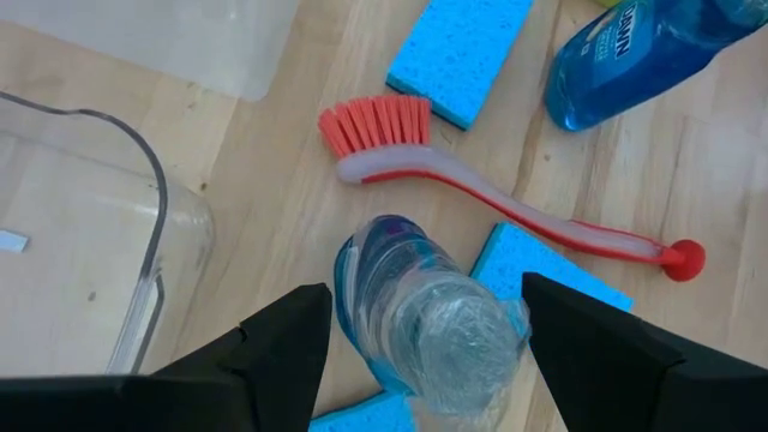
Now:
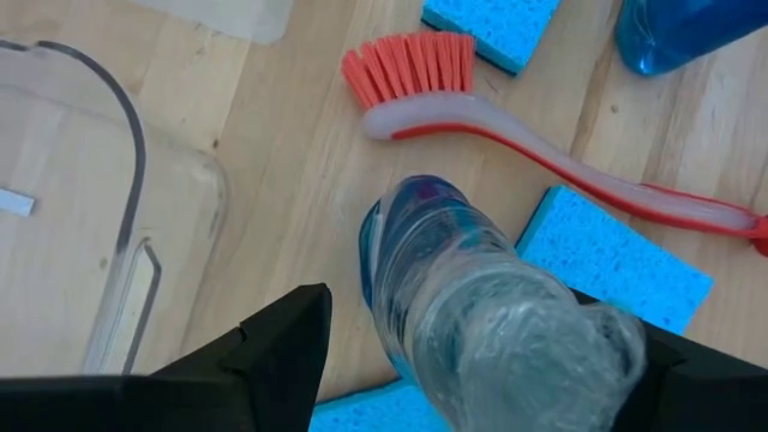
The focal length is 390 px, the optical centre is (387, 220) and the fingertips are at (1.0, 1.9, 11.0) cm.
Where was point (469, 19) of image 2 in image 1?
[425, 85]
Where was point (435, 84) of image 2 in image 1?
[398, 138]
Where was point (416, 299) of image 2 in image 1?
[389, 304]
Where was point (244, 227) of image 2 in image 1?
[229, 261]
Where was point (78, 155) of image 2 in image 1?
[74, 196]
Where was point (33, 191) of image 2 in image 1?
[26, 230]
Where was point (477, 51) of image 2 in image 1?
[432, 110]
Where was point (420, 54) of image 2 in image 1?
[385, 113]
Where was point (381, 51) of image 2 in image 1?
[352, 110]
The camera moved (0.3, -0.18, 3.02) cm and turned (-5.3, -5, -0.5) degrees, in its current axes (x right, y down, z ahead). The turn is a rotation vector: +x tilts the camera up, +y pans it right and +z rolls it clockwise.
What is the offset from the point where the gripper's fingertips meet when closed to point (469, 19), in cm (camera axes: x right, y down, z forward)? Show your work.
Match in image 1: (425, 85)
Lens distortion: small
With the camera's turn undone = (425, 85) rotated by (5.3, 5, 0.5) degrees = (463, 42)
Disparity in y = 42 − 19 = 23 px
Pixels from centre = 42 − 220 = -178 px
Depth = (focal length × move down − pixels from centre × move ahead) ÷ disparity = (390 × (-0.18) − (-178) × 3.02) ÷ 23 = (-70.2 − (-537.56)) ÷ 23 = 467.36 ÷ 23 = 20.3 cm
Right of the camera = (x − centre x) × depth ÷ focal length = (469 − 387) × 20.3 ÷ 390 = 4.3 cm
Down from the camera = (y − centre y) × depth ÷ focal length = (19 − 220) × 20.3 ÷ 390 = -10.5 cm
From the fingertips = (right, down, depth) − fingertips = (4.3, -10.5, 20.3) − (1.0, 1.9, 11.0) = (3.3, -12.4, 9.3) cm
Is that point where the fingertips would close? no
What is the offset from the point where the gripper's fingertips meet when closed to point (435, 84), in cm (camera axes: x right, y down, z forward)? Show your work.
Match in image 1: (398, 138)
Lens distortion: small
With the camera's turn undone = (398, 138) rotated by (5.3, 5, 0.5) degrees = (434, 99)
Disparity in y = 99 − 84 = 15 px
Pixels from centre = 99 − 220 = -121 px
Depth = (focal length × move down − pixels from centre × move ahead) ÷ disparity = (390 × (-0.18) − (-121) × 3.02) ÷ 15 = (-70.2 − (-365.42)) ÷ 15 = 295.22 ÷ 15 = 19.7 cm
Right of the camera = (x − centre x) × depth ÷ focal length = (435 − 387) × 19.7 ÷ 390 = 2.4 cm
Down from the camera = (y − centre y) × depth ÷ focal length = (84 − 220) × 19.7 ÷ 390 = -6.9 cm
From the fingertips = (right, down, depth) − fingertips = (2.4, -6.9, 19.7) − (1.0, 1.9, 11.0) = (1.4, -8.8, 8.7) cm
Is that point where the fingertips would close? no
